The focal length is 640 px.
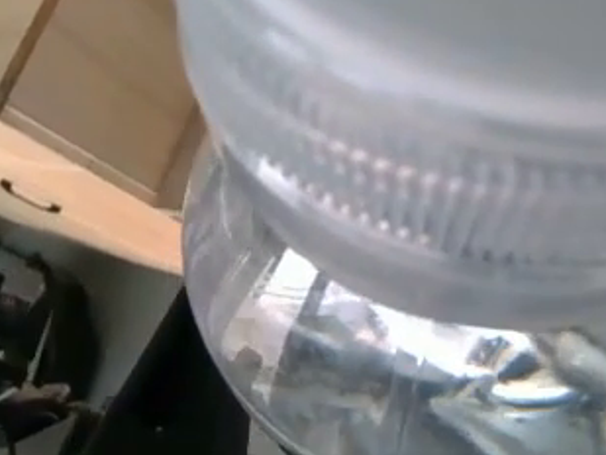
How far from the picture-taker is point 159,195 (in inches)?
39.44

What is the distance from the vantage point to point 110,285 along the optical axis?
209.5cm

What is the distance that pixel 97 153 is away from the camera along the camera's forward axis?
36.39 inches

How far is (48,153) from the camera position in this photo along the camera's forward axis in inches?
35.80

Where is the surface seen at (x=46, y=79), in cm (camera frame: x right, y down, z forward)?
(-32.4, -18.7, 85.4)

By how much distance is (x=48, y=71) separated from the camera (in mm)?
855

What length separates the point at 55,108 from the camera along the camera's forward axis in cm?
87.2

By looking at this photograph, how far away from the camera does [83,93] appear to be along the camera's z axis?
2.939 feet

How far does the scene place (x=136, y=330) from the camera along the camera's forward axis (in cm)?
195.0

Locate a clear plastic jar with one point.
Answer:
(514, 124)
